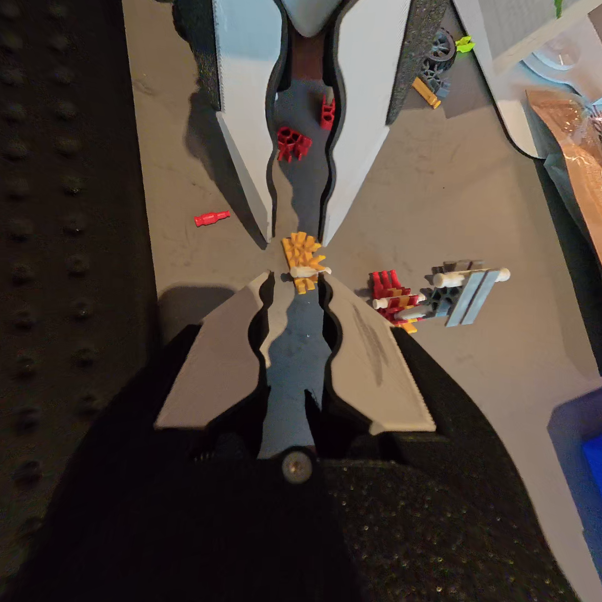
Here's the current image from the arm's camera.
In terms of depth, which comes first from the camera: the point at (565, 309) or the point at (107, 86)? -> the point at (107, 86)
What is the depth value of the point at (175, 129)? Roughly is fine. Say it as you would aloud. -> seventeen centimetres
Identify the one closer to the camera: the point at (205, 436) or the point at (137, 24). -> the point at (205, 436)
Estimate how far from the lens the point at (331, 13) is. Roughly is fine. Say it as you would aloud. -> eleven centimetres
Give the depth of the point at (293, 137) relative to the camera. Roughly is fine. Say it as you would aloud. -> nineteen centimetres
